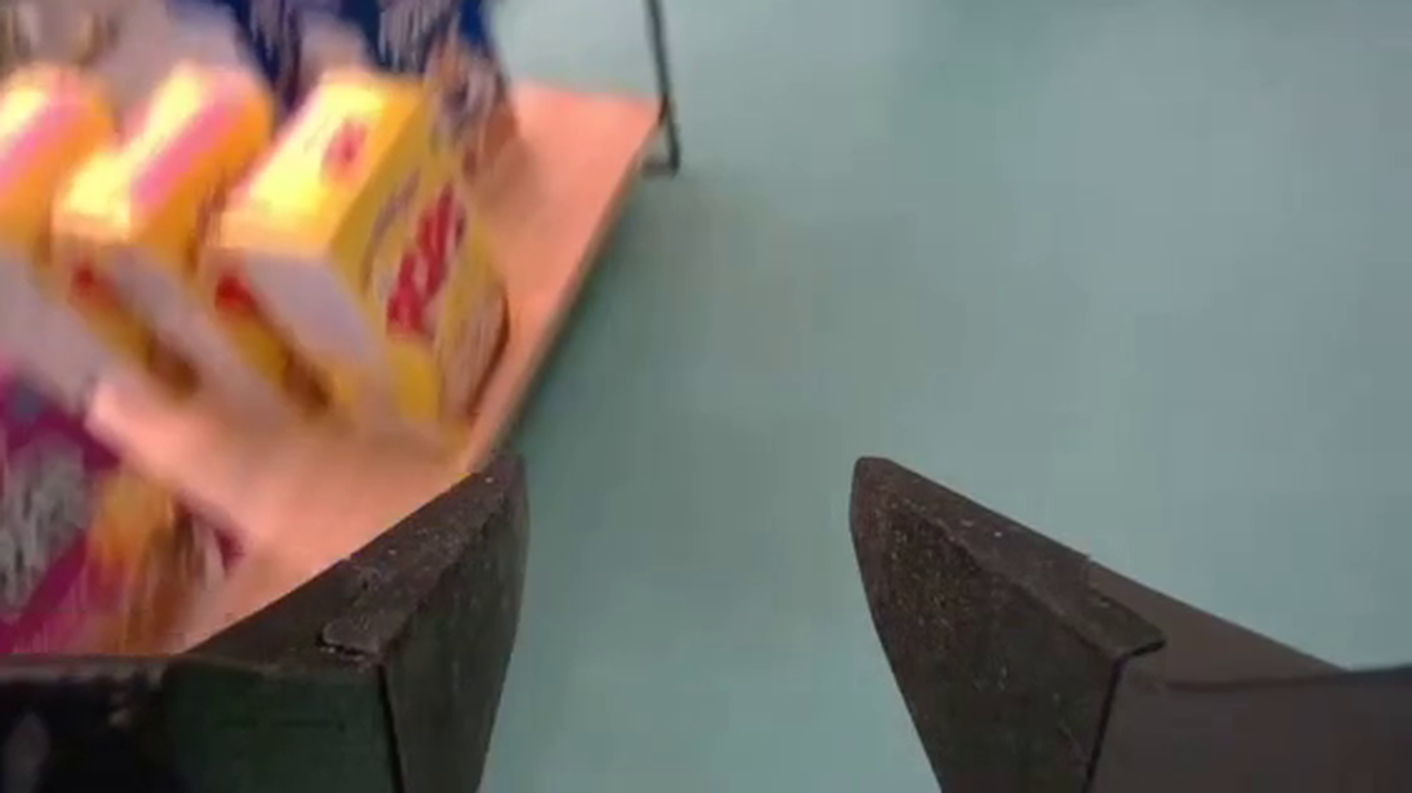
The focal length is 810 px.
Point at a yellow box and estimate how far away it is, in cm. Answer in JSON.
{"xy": [346, 228], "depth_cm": 23.1}
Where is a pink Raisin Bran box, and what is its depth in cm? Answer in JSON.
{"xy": [1, 544], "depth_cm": 22.3}
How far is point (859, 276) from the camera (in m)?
0.396
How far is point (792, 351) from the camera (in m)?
0.377
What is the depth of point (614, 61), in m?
0.534
